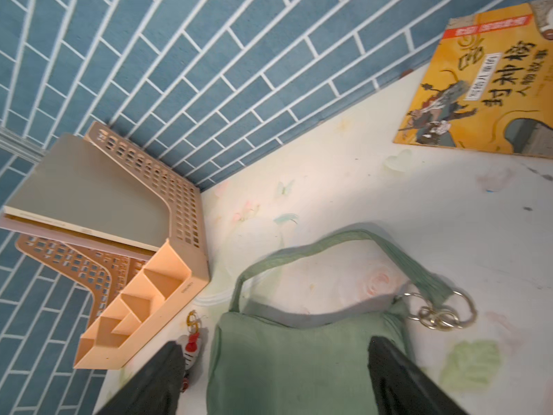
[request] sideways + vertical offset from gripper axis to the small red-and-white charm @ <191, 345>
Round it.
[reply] Aligning the claw with the small red-and-white charm @ <191, 345> in the gripper frame takes 5 in left and 10 in down.
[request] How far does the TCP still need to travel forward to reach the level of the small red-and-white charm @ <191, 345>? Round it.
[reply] The axial distance from the jaws to the small red-and-white charm @ <191, 345> is 7 in.
